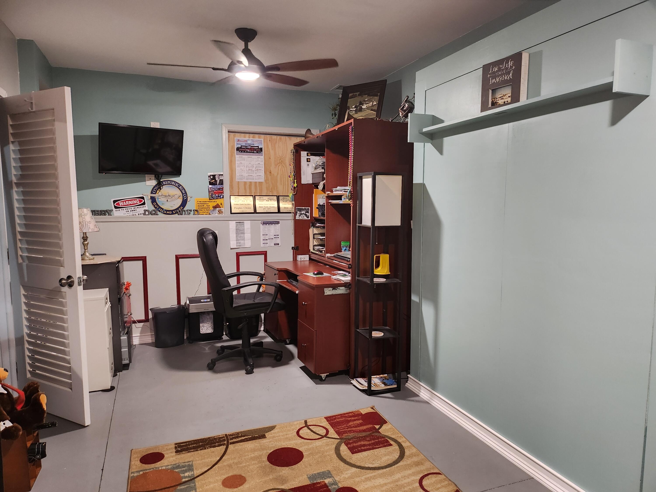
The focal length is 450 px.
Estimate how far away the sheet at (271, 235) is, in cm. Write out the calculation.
Edges: (270, 220), (270, 246)
Actual size ≈ 28.3 cm
Apparent size = 246 - 220 = 26 px
Distance from the camera = focal length * actual size / apparent size = 450 * 28.3 / 26 = 489.8 cm
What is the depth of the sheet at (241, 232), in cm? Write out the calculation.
Edges: (240, 221), (240, 247)
Actual size ≈ 27.9 cm
Apparent size = 247 - 221 = 26 px
Distance from the camera = focal length * actual size / apparent size = 450 * 27.9 / 26 = 482.9 cm
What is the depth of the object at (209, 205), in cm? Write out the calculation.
Edges: (195, 206), (223, 206)
Actual size ≈ 30.3 cm
Apparent size = 223 - 195 = 28 px
Distance from the camera = focal length * actual size / apparent size = 450 * 30.3 / 28 = 487.0 cm
